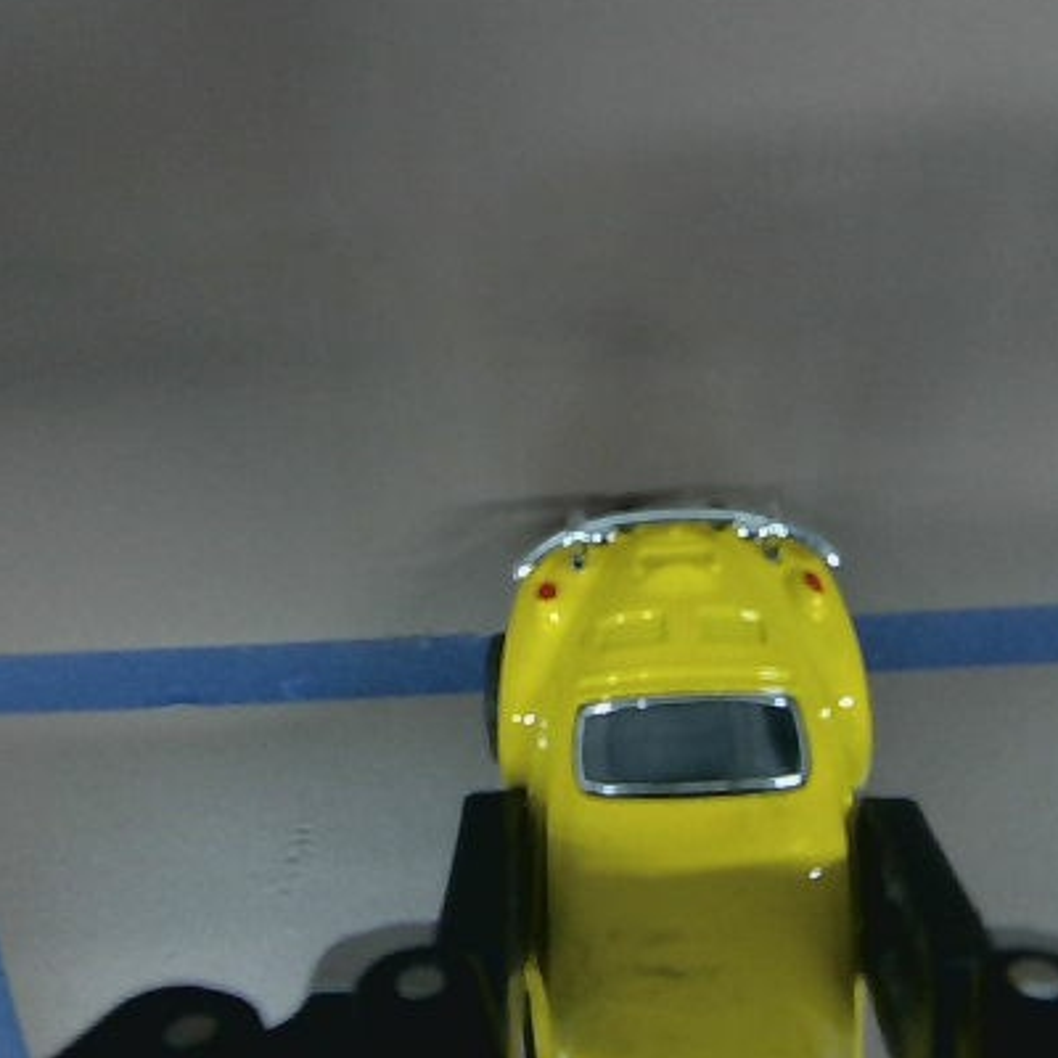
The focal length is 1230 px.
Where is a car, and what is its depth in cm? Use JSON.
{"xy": [675, 689], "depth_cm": 14.3}
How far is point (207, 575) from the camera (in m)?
0.181
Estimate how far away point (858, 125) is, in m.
0.159
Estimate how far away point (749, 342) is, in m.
0.169
